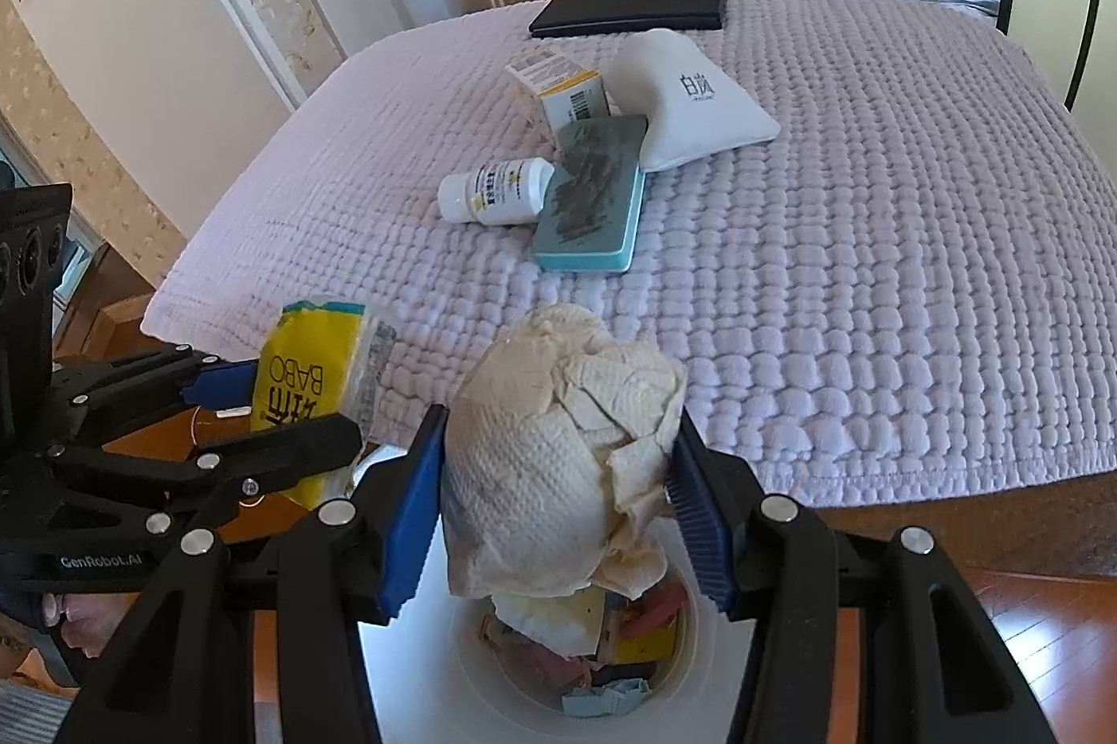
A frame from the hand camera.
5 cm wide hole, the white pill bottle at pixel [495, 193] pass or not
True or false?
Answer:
True.
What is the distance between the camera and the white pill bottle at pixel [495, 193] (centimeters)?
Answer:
I'd say 23.8 cm.
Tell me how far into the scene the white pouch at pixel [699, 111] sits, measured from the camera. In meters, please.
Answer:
It's 0.228 m away.
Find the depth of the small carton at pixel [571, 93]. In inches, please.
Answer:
Somewhere near 10.1 in.
